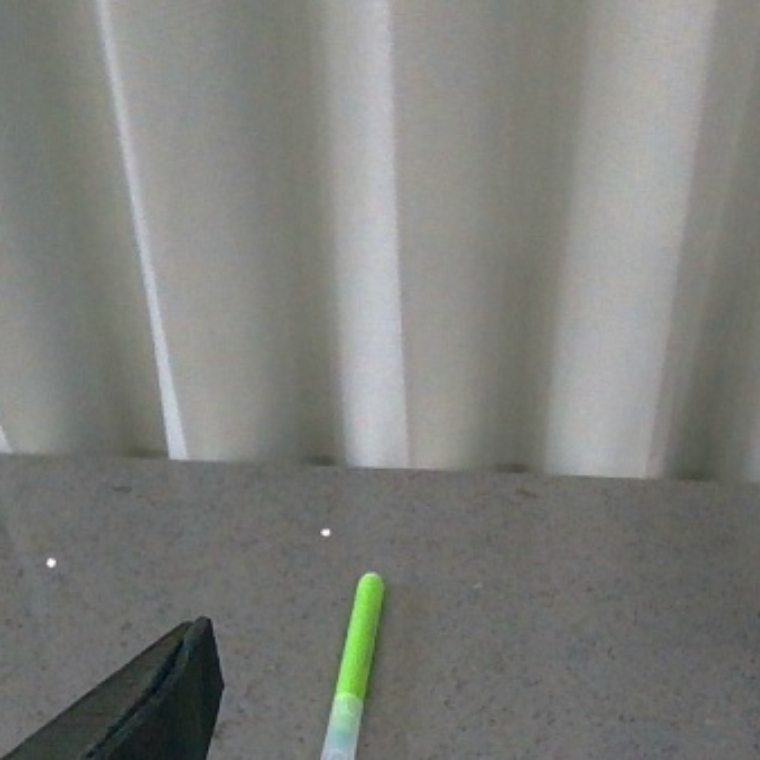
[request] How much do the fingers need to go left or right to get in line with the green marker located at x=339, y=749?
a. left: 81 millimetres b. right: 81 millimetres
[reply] a. left: 81 millimetres
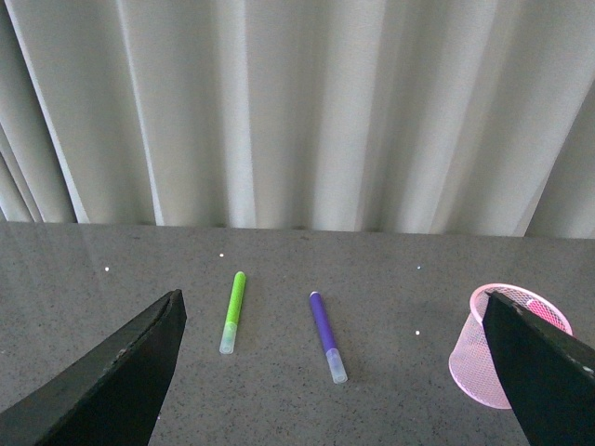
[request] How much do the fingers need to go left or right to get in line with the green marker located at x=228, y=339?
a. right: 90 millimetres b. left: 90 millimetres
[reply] b. left: 90 millimetres
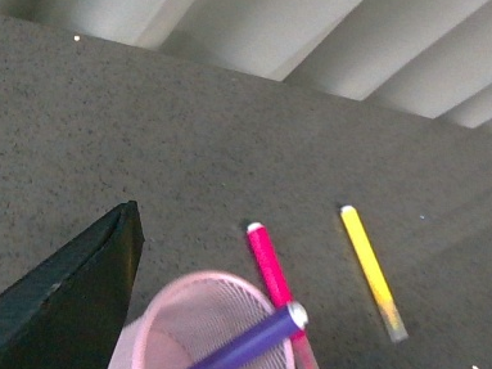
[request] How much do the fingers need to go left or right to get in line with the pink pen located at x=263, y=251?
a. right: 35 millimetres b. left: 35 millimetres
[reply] b. left: 35 millimetres
